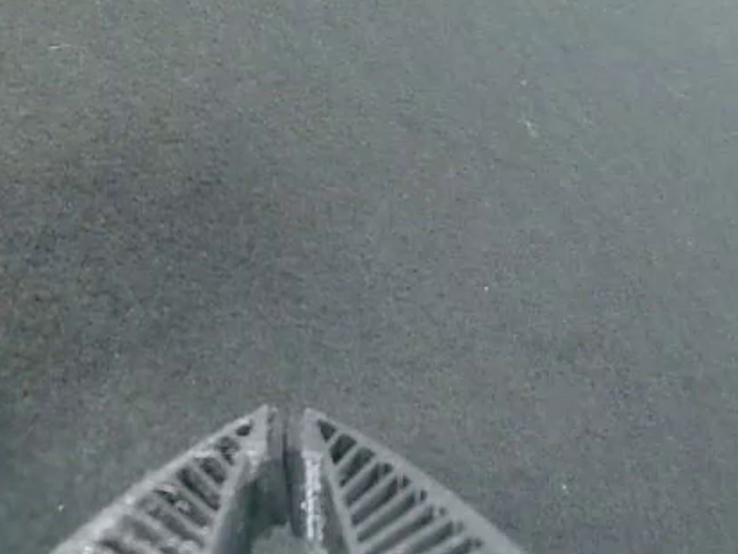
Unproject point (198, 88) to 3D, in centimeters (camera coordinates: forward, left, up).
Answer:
(25.8, 5.4, 6.0)

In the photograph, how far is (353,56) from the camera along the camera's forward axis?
28.3cm

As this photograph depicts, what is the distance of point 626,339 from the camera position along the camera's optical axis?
0.237 metres

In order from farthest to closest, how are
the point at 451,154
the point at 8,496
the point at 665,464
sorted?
1. the point at 451,154
2. the point at 665,464
3. the point at 8,496

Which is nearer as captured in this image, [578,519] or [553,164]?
[578,519]

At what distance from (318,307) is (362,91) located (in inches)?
3.51

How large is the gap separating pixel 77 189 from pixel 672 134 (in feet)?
0.671

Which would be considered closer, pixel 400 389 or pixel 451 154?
pixel 400 389

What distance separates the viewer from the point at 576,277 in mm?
247

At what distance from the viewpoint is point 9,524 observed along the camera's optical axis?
6.72 inches

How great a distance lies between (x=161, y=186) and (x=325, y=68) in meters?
0.077

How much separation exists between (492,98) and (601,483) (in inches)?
5.50

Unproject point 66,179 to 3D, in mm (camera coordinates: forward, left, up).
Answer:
(226, 85, 28)

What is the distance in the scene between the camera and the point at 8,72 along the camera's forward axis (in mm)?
244

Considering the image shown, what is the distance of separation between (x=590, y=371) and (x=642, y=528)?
4.4 cm

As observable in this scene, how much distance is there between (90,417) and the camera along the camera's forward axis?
188 mm

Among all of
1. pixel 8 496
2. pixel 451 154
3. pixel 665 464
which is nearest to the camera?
pixel 8 496

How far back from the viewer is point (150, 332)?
0.204m

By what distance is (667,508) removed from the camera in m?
0.208

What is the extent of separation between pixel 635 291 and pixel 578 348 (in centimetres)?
3.2

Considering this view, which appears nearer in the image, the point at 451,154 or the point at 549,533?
the point at 549,533

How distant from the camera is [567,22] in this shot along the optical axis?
321 mm

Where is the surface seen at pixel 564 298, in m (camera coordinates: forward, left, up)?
(0.241, -0.057, -0.006)
